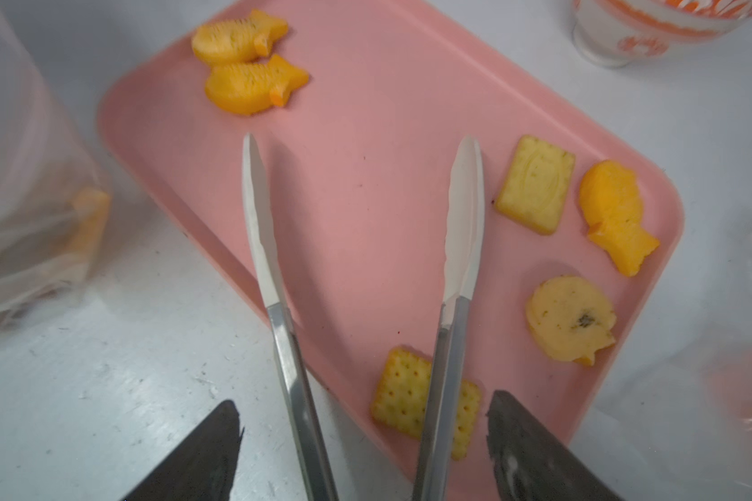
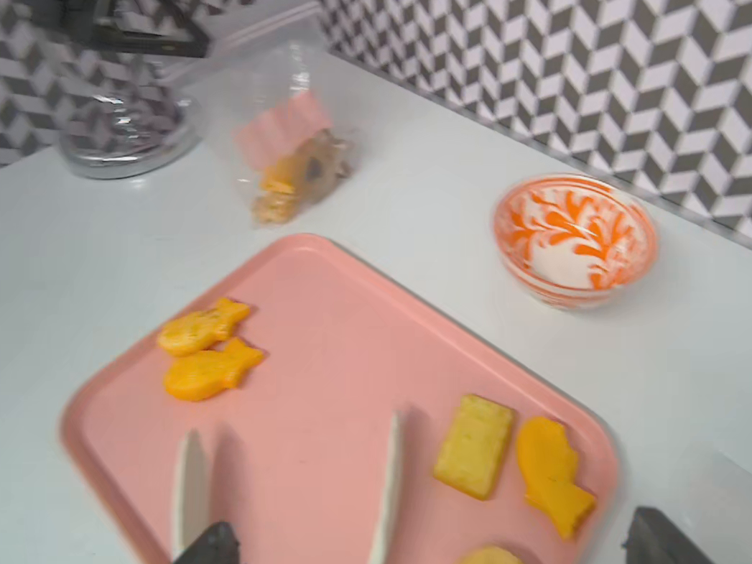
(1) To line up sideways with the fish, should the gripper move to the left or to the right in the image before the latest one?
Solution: Left
